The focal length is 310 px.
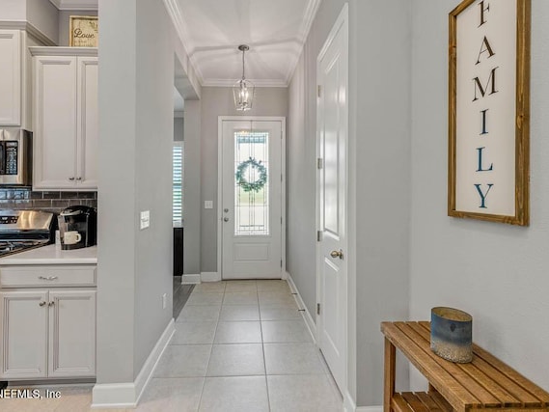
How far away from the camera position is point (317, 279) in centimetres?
267

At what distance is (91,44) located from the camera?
2.60 m

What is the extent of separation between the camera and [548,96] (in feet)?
3.11

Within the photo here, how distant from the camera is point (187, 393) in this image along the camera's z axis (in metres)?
2.06

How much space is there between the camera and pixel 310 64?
10.2 feet

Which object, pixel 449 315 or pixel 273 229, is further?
pixel 273 229

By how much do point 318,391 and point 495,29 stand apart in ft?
7.04

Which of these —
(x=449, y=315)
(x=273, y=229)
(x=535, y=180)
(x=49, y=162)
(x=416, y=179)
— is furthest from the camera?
(x=273, y=229)

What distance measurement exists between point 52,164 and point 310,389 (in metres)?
2.58

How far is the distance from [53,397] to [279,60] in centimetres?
399

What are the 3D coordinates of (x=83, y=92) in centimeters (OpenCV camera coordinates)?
(-152, -90, 243)

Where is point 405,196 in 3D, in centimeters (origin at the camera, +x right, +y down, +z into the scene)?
(73, -5, 176)

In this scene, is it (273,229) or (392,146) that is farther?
(273,229)

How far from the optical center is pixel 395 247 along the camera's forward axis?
1.75 m

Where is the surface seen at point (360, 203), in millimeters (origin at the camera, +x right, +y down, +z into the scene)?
(472, -16, 1743)

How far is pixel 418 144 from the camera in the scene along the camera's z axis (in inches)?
66.2

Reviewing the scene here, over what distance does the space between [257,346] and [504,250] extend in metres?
2.12

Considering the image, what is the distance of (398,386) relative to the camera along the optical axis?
1.77 metres

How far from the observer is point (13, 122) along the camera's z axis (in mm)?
2368

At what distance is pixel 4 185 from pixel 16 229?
377 millimetres

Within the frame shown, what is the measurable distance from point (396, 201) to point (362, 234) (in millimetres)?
268

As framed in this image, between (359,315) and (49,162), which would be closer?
(359,315)

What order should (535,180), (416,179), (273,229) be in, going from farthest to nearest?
(273,229) → (416,179) → (535,180)
